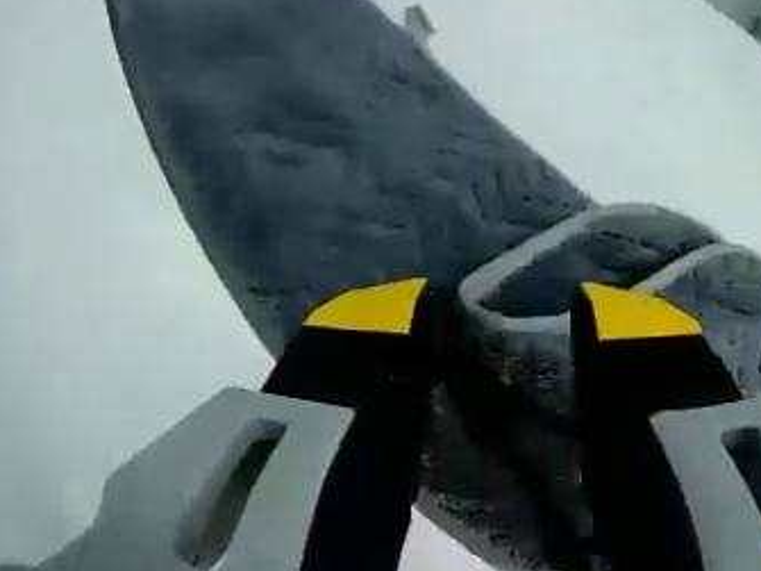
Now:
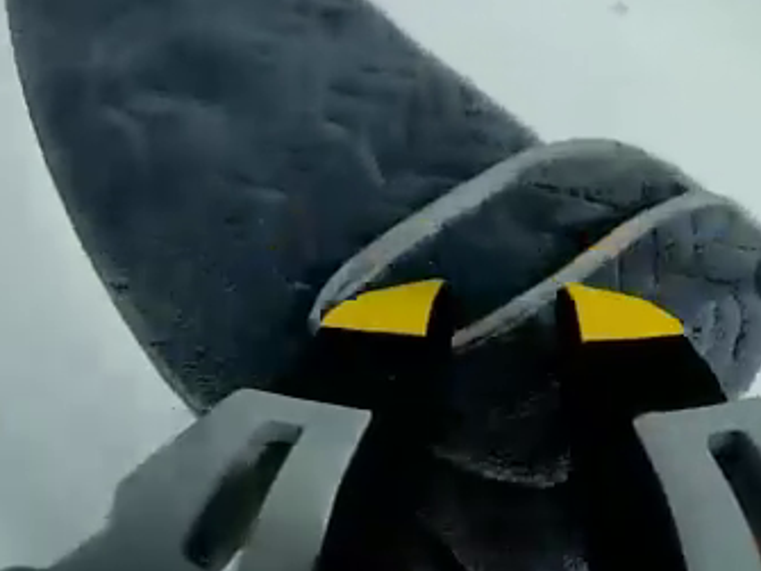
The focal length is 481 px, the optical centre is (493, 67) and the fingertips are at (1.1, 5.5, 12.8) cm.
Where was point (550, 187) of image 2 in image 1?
[614, 235]
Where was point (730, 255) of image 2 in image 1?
[753, 292]
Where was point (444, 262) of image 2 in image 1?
[541, 280]
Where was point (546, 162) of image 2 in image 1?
[606, 218]
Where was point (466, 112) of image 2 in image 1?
[540, 177]
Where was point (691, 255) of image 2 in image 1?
[722, 289]
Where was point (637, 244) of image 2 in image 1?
[681, 279]
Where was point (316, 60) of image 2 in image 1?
[413, 122]
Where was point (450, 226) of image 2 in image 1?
[540, 260]
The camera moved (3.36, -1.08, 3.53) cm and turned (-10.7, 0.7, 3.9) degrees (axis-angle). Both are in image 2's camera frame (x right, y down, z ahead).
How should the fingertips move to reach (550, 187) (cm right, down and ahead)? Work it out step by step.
Same point in image 1: (614, 235)
Lens distortion: too large to triangulate
Depth ≈ 15.9 cm
Right of the camera ≈ 2.0 cm
Down from the camera ≈ 4.1 cm
From the fingertips = (right, down, depth) - fingertips = (2.0, 4.1, 15.9) - (1.1, 5.5, 12.8) = (0.9, -1.4, 3.1) cm
If I closed now, would that point be between the fingertips? no
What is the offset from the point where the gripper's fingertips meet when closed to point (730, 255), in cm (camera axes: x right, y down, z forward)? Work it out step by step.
Same point in image 1: (753, 292)
Lens distortion: too large to triangulate
Depth ≈ 14.2 cm
Right of the camera ≈ 8.2 cm
Down from the camera ≈ 6.5 cm
From the fingertips = (right, down, depth) - fingertips = (8.2, 6.5, 14.2) - (1.1, 5.5, 12.8) = (7.1, 1.0, 1.4) cm
If I closed now, would that point be between the fingertips? no
